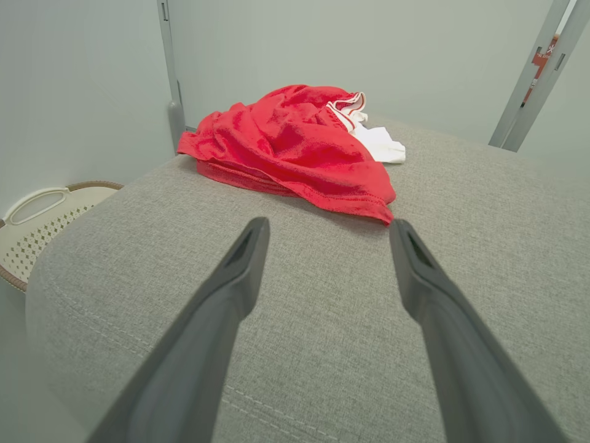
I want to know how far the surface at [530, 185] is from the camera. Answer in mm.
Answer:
about 334 mm
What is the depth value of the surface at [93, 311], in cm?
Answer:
about 21.8 cm
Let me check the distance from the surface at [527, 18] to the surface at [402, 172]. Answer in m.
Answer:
about 0.578 m
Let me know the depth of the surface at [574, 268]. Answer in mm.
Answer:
about 233 mm
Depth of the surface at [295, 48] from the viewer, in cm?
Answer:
about 79.5 cm
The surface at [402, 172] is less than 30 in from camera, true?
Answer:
yes
